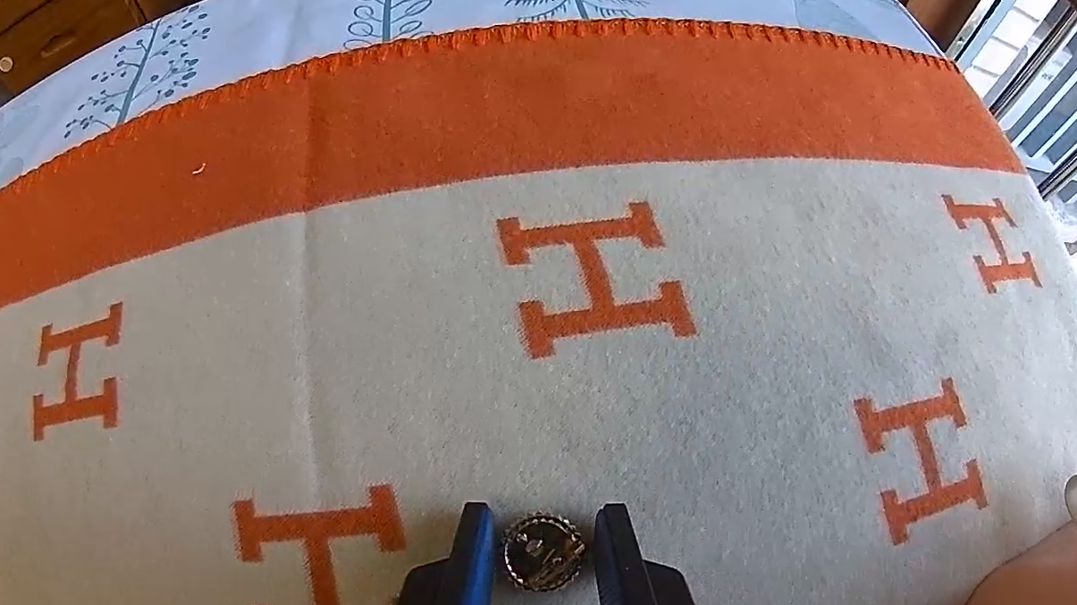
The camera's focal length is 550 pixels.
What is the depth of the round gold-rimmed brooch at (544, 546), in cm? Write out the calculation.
Actual size ≈ 1.9 cm
Edge pixels: (544, 512), (544, 592)
Apparent size = 592 − 512 = 80 px
Distance = focal length × actual size ÷ apparent size = 550 × 1.9 ÷ 80 = 13.1 cm
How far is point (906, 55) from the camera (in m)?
0.20
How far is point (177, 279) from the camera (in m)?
0.15
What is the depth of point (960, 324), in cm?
15.0
